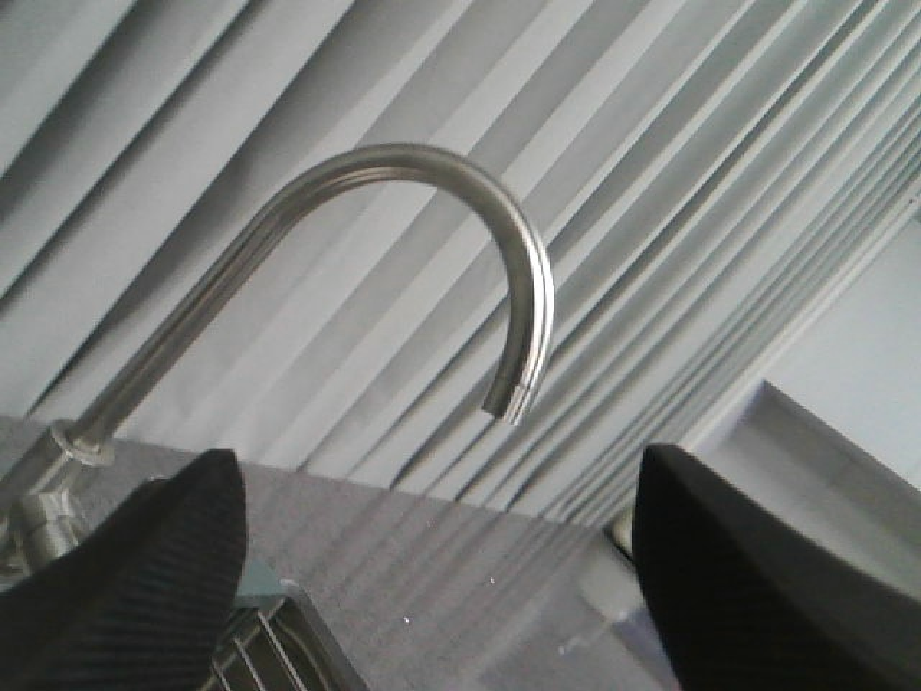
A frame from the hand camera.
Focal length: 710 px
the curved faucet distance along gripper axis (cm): 21.6
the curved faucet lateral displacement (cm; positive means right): 4.5
